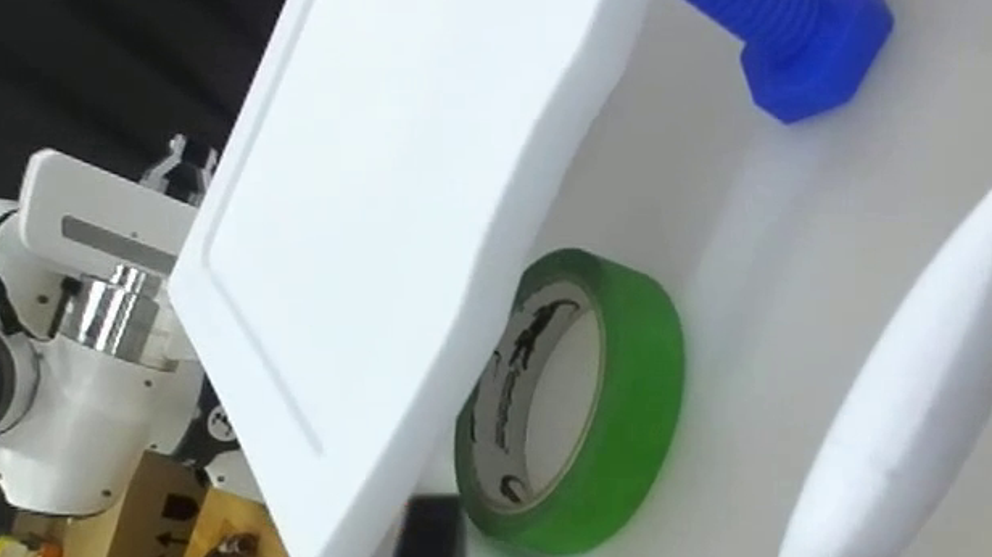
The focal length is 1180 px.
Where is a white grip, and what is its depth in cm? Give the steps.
Position in the image: (918, 403)
Opposite edges: (856, 381), (973, 444)
Apparent size = sqrt((973 - 856)^2 + (444 - 381)^2) = 133 px
Physical size ≈ 2.4 cm
Distance from the camera = focal length * physical size / apparent size = 1180 * 2.4 / 133 = 21.3 cm
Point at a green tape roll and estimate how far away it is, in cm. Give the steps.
Position in the image: (553, 515)
Opposite edges: (513, 544), (637, 272)
Apparent size = sqrt((637 - 513)^2 + (544 - 272)^2) = 299 px
Physical size ≈ 10.0 cm
Distance from the camera = focal length * physical size / apparent size = 1180 * 10.0 / 299 = 39.5 cm
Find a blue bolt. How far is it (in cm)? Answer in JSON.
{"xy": [810, 21], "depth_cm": 35.4}
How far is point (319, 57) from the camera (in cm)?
54.8
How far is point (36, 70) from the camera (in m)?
2.00
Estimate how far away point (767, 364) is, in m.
0.36
